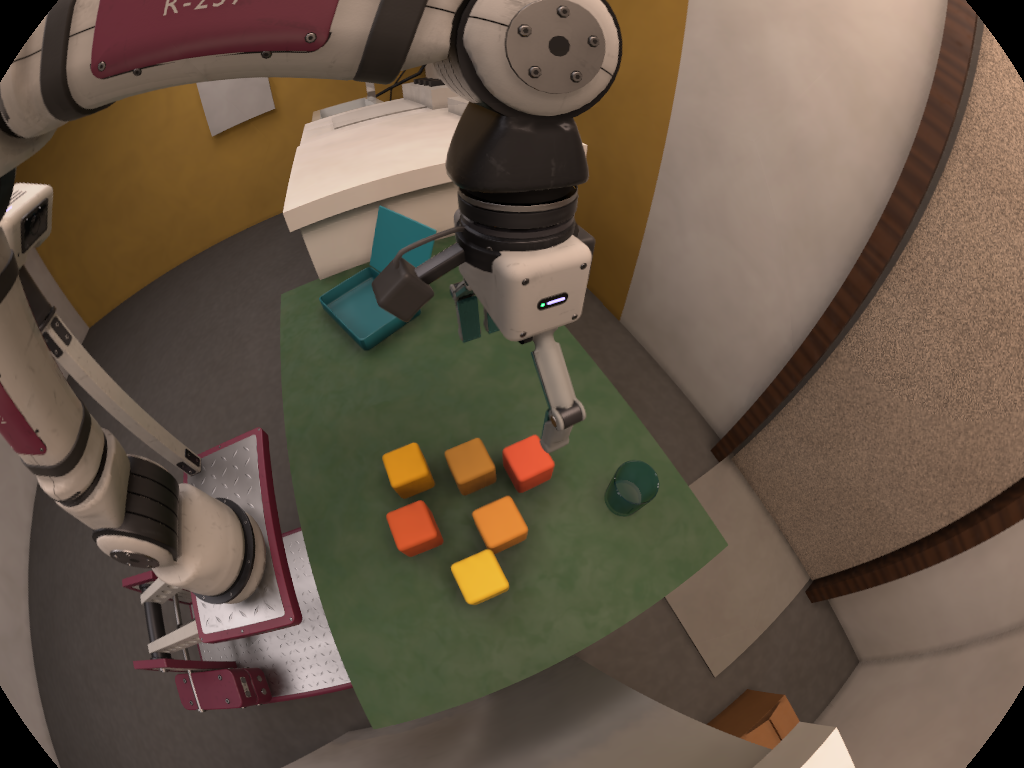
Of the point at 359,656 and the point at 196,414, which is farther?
the point at 196,414

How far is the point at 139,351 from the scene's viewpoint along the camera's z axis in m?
1.770

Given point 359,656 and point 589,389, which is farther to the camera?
point 589,389

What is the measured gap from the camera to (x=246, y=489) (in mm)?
461

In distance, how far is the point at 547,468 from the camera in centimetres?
44.3

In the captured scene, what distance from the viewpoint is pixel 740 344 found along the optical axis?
1.150 metres

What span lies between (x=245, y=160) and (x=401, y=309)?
12.621ft

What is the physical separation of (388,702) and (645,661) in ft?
3.332

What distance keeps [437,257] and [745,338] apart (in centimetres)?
130.0

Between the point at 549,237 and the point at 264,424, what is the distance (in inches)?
70.09

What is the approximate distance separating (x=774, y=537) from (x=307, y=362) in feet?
5.592

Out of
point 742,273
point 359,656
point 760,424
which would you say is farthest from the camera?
point 760,424

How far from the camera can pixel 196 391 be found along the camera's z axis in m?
1.548

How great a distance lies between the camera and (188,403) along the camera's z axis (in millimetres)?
1496

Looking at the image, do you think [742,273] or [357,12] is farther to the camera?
[742,273]

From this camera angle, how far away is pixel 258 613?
34.7 centimetres

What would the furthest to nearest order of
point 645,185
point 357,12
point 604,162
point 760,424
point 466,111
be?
point 604,162
point 645,185
point 760,424
point 466,111
point 357,12

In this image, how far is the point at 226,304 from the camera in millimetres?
2010

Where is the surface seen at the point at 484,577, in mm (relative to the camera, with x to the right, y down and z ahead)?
(-31, 216, 359)

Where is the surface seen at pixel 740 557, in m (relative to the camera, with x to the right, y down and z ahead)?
(0.889, 0.675, 1.082)

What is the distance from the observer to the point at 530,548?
1.405ft

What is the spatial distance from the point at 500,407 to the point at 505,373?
0.221 ft

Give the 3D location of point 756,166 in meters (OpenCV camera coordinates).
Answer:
(0.756, -0.672, 0.781)
